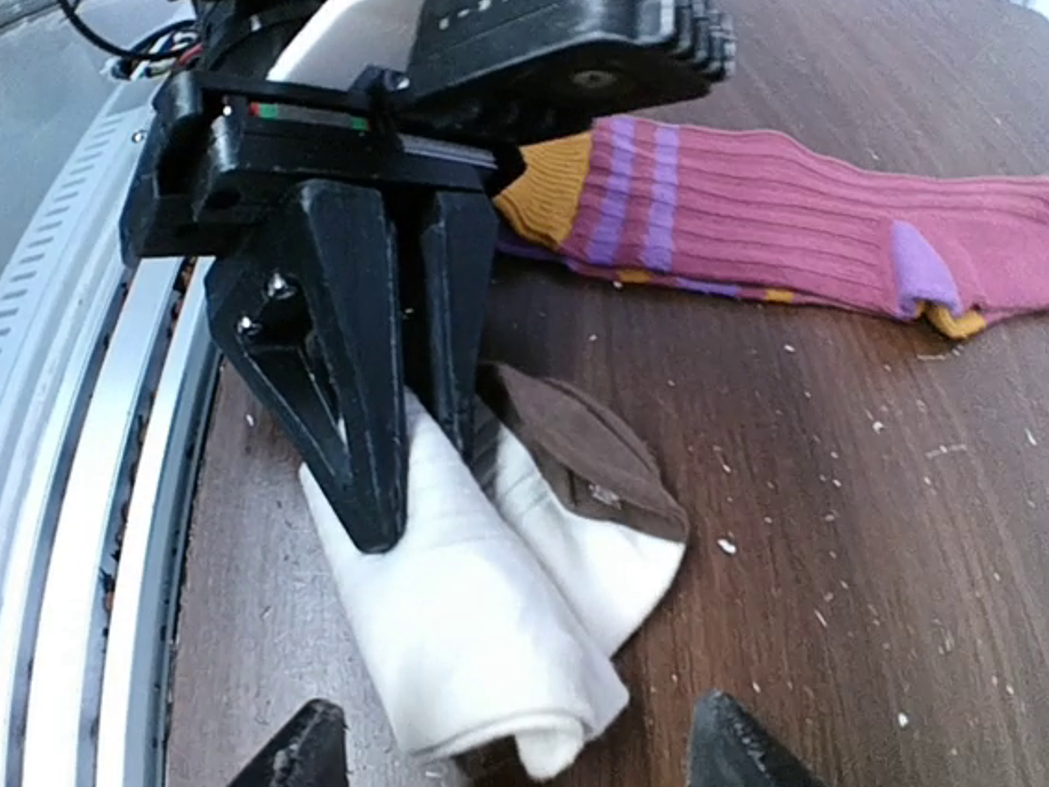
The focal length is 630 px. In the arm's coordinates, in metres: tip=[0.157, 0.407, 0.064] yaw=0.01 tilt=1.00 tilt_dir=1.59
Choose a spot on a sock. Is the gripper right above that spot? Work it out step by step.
Sock: at (726, 213)
Spot straight below the gripper: (519, 736)
Gap right in the picture ≈ 0.081 m
Gap up in the picture ≈ 0.171 m
Picture right, in the arm's axes = (cos(yaw), sin(yaw)) = (cos(0.01), sin(0.01)) = (1.000, 0.010)
Picture up, in the arm's axes = (-sin(yaw), cos(yaw)) = (-0.010, 1.000)
Move = gap right × picture right + gap up × picture up = 0.081 × (1.000, 0.010) + 0.171 × (-0.010, 1.000) = (0.079, 0.172) m
New position = tip + move = (0.157, 0.407) + (0.079, 0.172) = (0.236, 0.579) m
Distance to move = √(0.079² + 0.172²) = 0.189 m
Lined up (within 0.02 m)? 0.189 ≥ 0.02, so no
